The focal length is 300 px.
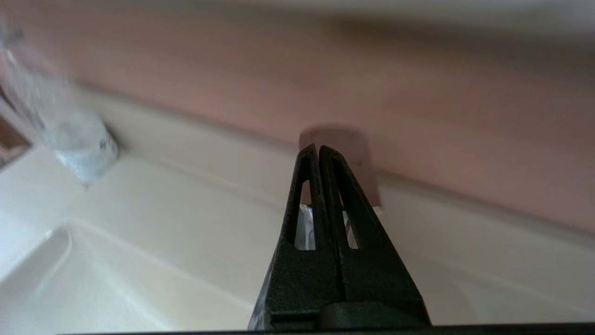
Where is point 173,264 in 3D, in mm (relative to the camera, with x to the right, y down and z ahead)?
(-117, 87, 275)

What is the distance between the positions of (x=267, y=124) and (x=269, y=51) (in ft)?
0.21

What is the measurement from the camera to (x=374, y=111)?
194 mm

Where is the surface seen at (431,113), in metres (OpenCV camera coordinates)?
(0.079, -0.033, 0.178)

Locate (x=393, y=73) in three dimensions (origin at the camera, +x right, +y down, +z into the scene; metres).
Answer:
(0.054, -0.055, 0.171)

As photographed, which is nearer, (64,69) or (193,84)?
(193,84)

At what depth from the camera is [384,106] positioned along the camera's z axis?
188 mm

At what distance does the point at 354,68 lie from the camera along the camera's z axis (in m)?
0.18

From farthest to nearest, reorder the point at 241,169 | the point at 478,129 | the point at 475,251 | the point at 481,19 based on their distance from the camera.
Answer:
1. the point at 241,169
2. the point at 475,251
3. the point at 478,129
4. the point at 481,19

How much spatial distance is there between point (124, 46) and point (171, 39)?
0.06 metres

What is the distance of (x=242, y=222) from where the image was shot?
11.62 inches

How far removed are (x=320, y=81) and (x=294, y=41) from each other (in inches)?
1.17

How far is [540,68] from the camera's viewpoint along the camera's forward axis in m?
0.14

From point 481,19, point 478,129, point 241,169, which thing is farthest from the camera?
point 241,169

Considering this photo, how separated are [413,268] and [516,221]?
0.291 ft

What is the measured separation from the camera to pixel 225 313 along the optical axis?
0.854ft

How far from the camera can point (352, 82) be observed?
0.612ft

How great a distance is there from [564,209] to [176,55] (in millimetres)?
294

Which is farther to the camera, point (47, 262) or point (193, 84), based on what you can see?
point (47, 262)

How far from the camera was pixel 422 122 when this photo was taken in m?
0.18

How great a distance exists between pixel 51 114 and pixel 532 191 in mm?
428

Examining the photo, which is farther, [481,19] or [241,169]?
[241,169]

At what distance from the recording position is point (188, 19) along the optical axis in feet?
0.70
